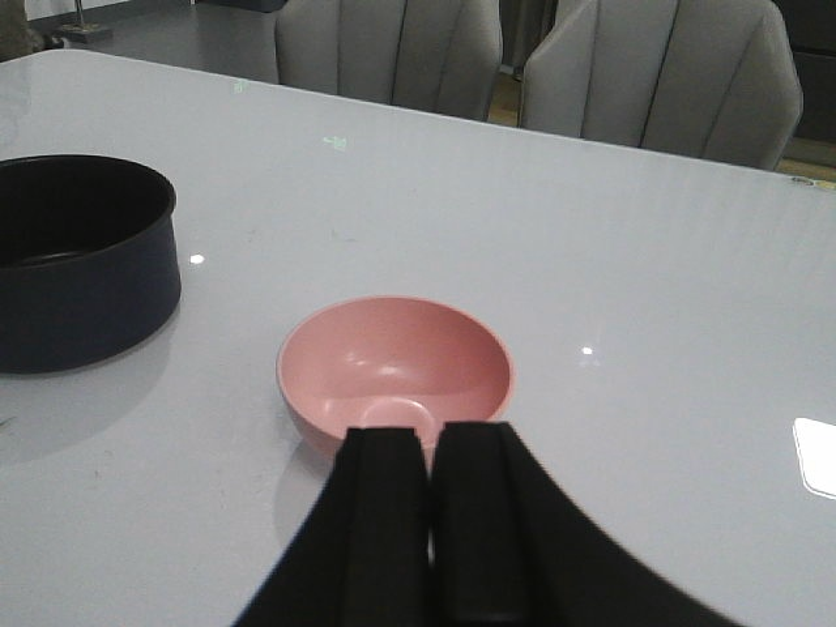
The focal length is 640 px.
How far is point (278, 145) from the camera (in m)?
0.777
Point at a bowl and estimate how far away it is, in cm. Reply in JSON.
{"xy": [375, 359], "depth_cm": 41.8}
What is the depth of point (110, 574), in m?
0.309
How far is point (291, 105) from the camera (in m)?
0.899
